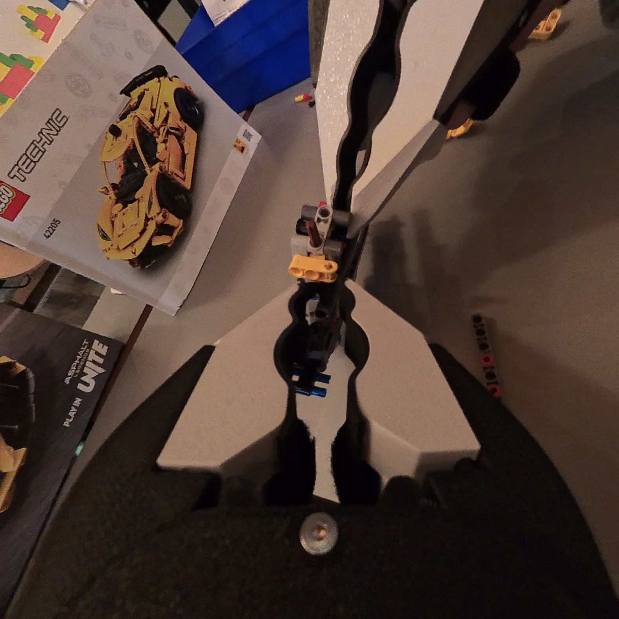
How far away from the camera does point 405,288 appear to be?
0.214 meters

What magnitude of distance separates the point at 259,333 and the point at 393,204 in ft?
0.642

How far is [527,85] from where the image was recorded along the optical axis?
22.8cm

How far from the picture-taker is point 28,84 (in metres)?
0.273

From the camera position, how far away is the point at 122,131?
1.064 ft

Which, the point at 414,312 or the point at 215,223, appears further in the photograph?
the point at 215,223

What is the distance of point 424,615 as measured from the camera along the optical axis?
4.0 centimetres

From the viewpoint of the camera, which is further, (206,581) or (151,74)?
(151,74)

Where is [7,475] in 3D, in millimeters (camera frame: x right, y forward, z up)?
(-283, 315, -157)

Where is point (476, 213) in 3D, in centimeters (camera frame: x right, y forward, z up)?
(11.3, 20.7, 6.4)

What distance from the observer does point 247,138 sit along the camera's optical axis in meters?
0.428

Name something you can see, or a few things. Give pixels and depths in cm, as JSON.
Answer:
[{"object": "grey table", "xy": [562, 262], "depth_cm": 16.5}]

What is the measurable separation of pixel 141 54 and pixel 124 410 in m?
0.369

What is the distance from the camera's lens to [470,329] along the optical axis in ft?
0.583

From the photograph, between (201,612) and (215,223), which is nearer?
(201,612)

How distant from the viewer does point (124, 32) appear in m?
0.326

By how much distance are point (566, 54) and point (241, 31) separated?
1.177ft

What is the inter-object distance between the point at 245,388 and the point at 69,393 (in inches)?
14.60
